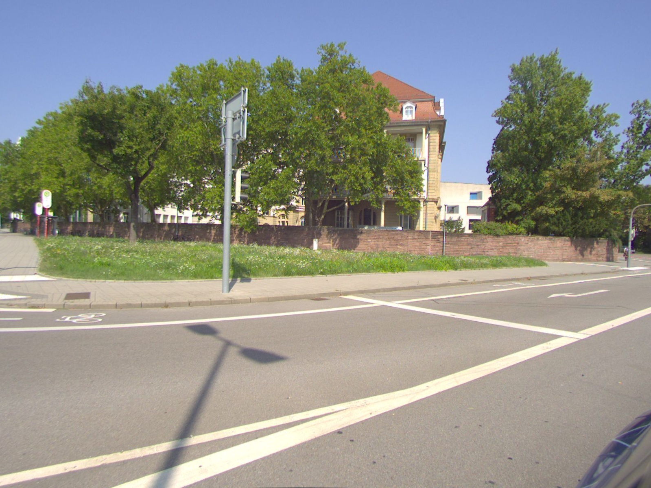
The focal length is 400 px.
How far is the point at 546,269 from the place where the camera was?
2423 centimetres

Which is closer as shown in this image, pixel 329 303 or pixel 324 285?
pixel 329 303

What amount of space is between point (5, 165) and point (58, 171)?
853 cm

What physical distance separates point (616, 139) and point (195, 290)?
44.9 metres

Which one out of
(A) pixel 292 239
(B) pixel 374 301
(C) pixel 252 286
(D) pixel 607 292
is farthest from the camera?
(A) pixel 292 239

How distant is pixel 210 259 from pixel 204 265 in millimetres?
1828

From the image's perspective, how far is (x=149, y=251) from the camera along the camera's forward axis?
17651 mm

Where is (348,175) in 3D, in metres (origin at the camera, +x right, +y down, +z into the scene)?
(1.97, -5.60, 34.61)

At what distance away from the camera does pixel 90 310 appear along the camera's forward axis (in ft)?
25.8

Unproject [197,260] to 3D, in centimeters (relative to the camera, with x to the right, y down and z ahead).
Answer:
(-486, 61, 1500)

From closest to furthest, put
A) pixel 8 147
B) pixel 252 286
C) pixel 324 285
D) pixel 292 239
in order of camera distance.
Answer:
1. pixel 252 286
2. pixel 324 285
3. pixel 292 239
4. pixel 8 147

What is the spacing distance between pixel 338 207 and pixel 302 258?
32319 mm

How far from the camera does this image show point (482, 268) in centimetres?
2300

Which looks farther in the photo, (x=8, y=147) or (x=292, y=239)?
(x=8, y=147)

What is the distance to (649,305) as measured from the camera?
37.3 feet

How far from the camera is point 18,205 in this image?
64003 millimetres

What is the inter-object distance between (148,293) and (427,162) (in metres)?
44.8

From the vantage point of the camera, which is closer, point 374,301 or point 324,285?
point 374,301

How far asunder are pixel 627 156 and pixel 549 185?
691 centimetres

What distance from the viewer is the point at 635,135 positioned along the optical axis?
136 ft

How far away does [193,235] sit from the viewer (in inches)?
1766

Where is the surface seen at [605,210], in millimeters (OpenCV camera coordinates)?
(26541, -3084, 40085)

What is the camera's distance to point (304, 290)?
37.5 feet
